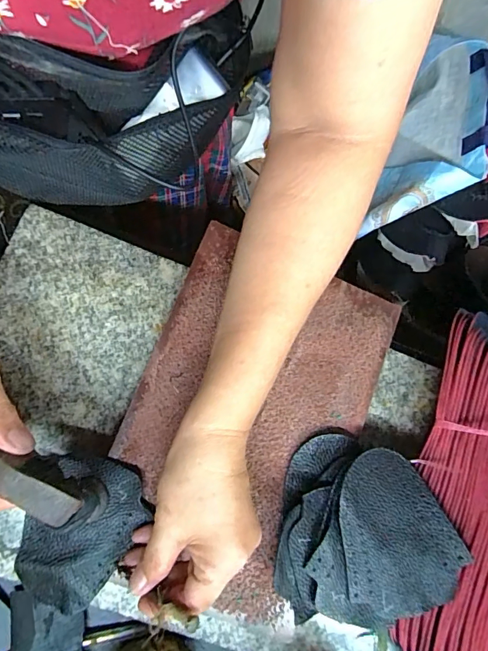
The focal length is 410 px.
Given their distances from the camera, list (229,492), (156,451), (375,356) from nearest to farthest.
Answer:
(229,492)
(156,451)
(375,356)

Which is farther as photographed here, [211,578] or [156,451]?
[156,451]

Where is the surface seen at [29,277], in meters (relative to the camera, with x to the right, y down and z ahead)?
(-0.174, -0.038, 0.331)

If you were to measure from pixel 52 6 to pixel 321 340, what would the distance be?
0.888 ft

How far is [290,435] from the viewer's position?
0.325 metres

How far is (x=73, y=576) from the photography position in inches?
11.33

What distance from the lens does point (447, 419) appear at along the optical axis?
0.327 meters

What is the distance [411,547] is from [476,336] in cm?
17.5

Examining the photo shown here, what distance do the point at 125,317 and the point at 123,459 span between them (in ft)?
0.367

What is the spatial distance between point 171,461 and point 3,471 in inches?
3.60

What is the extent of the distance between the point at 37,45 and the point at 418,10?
0.690ft

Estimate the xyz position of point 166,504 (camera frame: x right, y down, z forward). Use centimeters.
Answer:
(-4.8, 10.9, 25.0)

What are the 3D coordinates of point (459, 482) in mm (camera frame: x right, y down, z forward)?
(169, 123, 320)

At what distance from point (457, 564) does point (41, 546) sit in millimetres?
303

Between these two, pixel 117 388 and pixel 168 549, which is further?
pixel 117 388

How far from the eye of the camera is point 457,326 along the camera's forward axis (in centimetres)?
35.3

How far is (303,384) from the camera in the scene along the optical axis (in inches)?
13.06

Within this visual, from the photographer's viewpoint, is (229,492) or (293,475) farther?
(293,475)

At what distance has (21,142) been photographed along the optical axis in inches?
10.86

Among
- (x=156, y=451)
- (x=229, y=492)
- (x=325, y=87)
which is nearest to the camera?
(x=325, y=87)

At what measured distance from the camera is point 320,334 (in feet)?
1.114

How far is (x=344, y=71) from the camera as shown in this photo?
0.693 ft

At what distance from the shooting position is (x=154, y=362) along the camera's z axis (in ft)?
1.039
